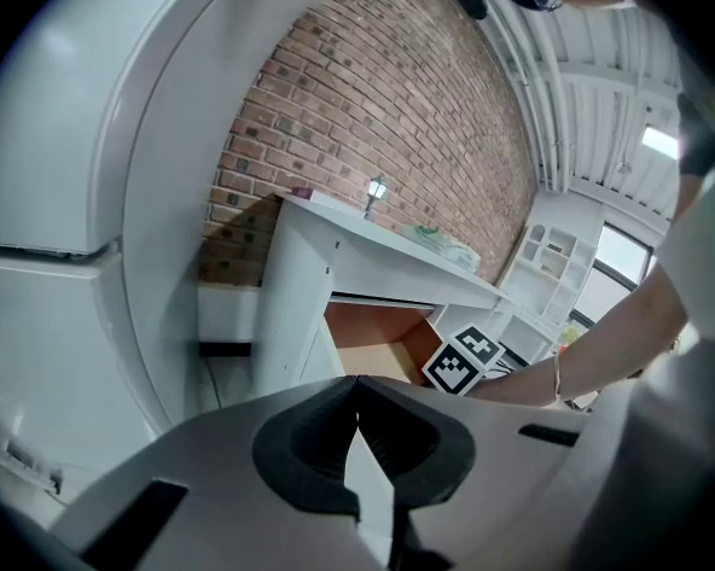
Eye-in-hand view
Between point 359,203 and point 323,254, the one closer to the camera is point 323,254.
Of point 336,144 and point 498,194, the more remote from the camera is point 498,194.
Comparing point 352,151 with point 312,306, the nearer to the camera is point 312,306.
